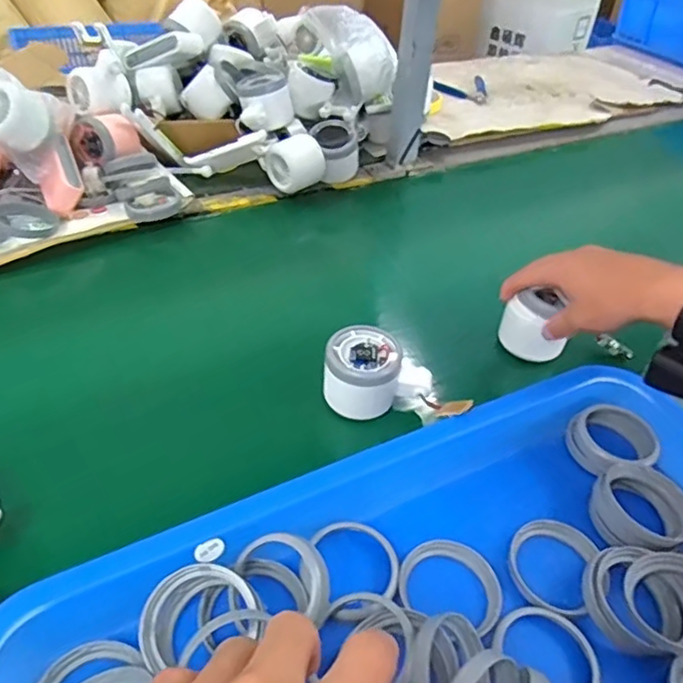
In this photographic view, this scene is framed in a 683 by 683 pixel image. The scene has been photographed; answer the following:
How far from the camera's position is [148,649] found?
12.10 inches

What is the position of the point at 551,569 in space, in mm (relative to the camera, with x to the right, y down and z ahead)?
(133, 144, 382)

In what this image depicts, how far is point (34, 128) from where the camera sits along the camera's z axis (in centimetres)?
61.0

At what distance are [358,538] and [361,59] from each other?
1.904 feet

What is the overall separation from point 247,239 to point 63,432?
0.316 meters

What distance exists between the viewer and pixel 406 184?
2.622ft

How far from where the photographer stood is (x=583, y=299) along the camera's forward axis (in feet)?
1.457

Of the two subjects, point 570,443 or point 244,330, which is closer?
point 570,443

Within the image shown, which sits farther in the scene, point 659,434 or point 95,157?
point 95,157

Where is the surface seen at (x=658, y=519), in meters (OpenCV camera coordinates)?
(0.217, 0.123, 0.414)

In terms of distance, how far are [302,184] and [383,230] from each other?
0.144 m

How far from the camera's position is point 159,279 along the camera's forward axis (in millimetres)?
709

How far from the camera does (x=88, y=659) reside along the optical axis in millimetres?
316

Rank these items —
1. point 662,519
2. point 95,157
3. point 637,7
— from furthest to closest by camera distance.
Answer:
1. point 637,7
2. point 95,157
3. point 662,519

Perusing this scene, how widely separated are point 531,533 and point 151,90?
0.651 metres

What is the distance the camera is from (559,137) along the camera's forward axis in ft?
2.989

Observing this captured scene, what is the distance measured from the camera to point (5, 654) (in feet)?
0.953

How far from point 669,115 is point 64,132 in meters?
0.948

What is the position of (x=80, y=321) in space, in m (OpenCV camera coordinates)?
(-0.300, -0.023, 0.695)

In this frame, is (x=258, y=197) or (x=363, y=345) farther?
(x=258, y=197)

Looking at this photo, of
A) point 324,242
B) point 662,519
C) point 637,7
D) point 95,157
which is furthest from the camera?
point 637,7

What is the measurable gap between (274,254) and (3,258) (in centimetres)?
28.6

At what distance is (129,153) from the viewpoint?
0.695m
